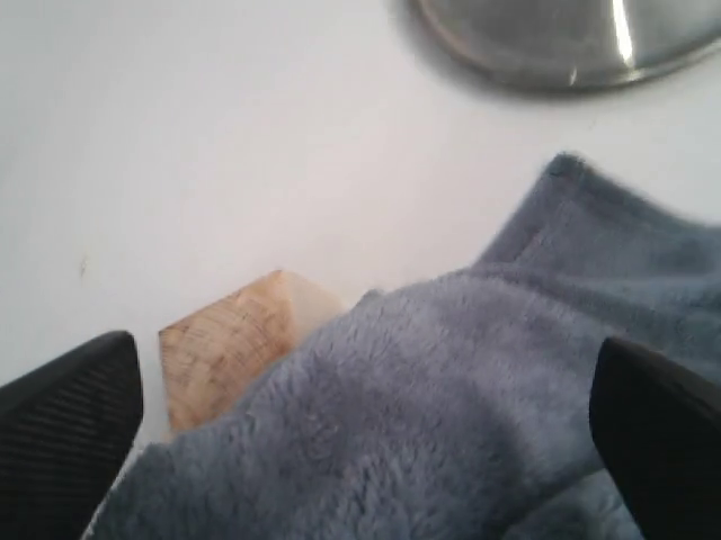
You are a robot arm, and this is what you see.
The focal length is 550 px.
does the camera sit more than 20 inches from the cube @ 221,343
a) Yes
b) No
b)
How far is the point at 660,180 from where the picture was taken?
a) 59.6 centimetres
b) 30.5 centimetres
b)
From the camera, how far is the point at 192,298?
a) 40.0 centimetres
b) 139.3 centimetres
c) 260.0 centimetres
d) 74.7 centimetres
a)
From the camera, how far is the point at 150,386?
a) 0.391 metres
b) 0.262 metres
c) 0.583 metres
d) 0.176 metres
a)
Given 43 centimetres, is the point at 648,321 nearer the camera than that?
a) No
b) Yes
b)
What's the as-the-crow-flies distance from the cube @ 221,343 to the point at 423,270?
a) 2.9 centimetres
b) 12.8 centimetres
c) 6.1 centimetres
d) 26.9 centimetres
b)
